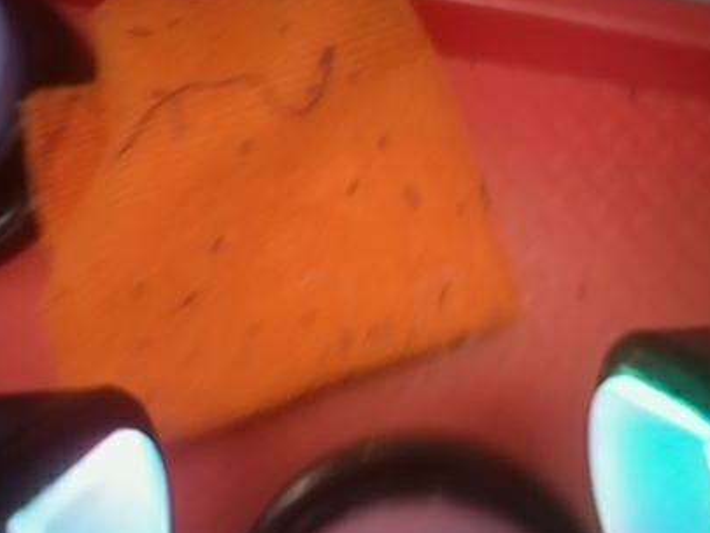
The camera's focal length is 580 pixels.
[request] What's the camera's distance to the surface at (279, 102)? Measure in millimetres.
[reply] 115 millimeters
[request] In this picture, how far from the camera is the surface at (214, 118)? Measure in millimetres.
[reply] 114 millimeters
[request] Distance, the surface at (211, 355) to the surface at (428, 204)? Measure in millimetres.
[reply] 56 millimeters
[request] Estimate the distance between the camera and the surface at (211, 355). Measure in millimetres.
[reply] 125 millimeters
[request] What's the camera depth reading for the surface at (255, 125)? Measure in millimetres.
[reply] 115 millimeters
